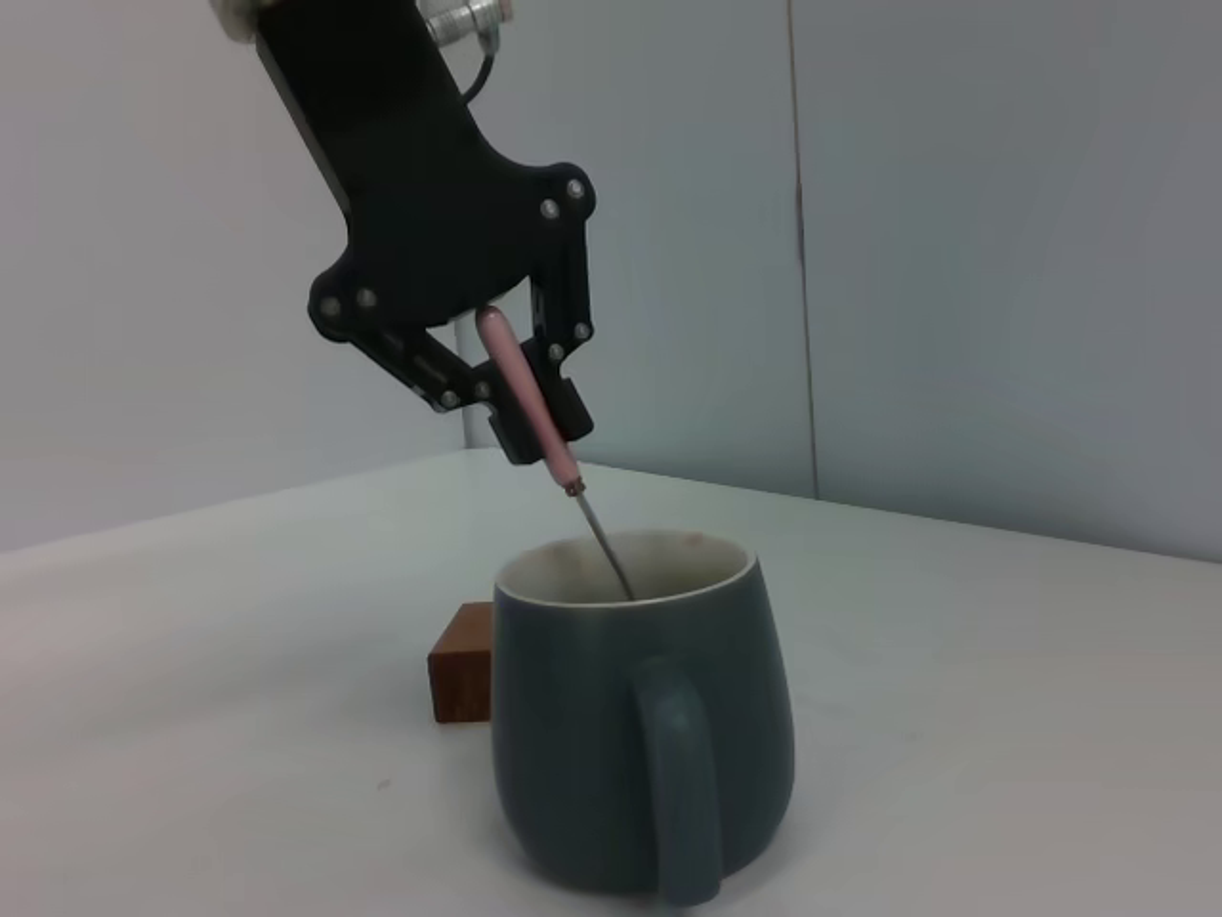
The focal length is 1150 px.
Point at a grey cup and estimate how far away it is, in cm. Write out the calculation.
Pixel: (631, 747)
Endpoints: (491, 718), (791, 718)
Apparent size = 791 − 491 = 300 px
Actual size ≈ 8.7 cm
Distance = focal length × actual size / apparent size = 1150 × 8.7 / 300 = 33.4 cm
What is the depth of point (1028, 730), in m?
0.418
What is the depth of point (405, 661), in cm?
53.4
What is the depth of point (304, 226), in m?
0.925
